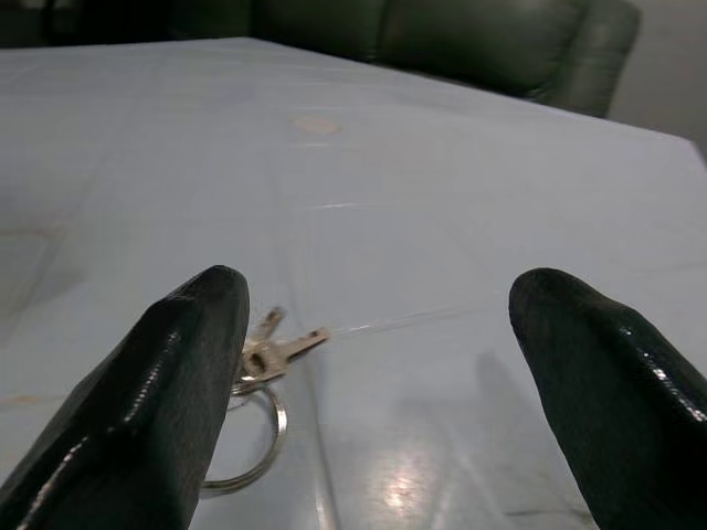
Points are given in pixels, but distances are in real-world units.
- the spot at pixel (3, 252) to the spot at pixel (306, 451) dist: 16.6 centimeters
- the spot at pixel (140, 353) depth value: 6.3 centimeters
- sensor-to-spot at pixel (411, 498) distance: 13.8 centimeters
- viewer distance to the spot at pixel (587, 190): 38.0 centimeters
